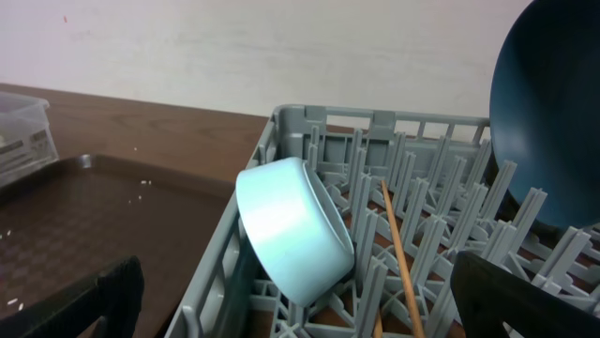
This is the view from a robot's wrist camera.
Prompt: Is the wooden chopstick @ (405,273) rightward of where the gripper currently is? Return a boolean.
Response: true

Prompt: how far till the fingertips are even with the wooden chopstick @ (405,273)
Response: 14.2 cm

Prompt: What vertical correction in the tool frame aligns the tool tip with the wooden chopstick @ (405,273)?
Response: down 13.3 cm

